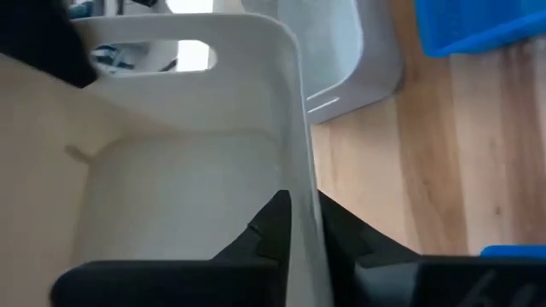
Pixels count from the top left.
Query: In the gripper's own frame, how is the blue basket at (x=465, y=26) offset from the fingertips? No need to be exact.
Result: 5 inches to the right, then 3 inches up, then 5 inches forward
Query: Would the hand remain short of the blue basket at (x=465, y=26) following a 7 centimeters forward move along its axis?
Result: yes
